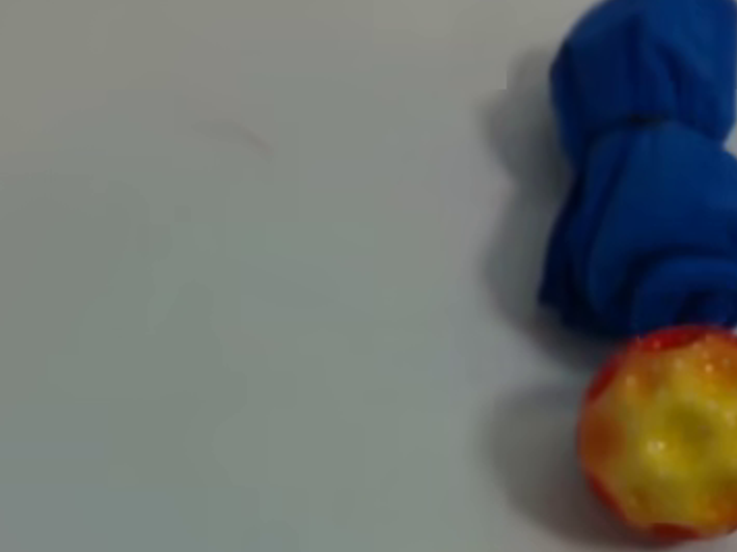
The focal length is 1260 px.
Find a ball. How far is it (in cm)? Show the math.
Location: (692, 432)
Endpoints: (692, 328), (692, 538)
Size in pixels = 538 − 328 = 210 px
Real size ≈ 6.6 cm
Distance from the camera = focal length × real size / size in pixels = 1260 × 6.6 / 210 = 39.6 cm
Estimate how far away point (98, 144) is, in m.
0.538
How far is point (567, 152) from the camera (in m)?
0.491
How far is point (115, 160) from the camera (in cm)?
53.2
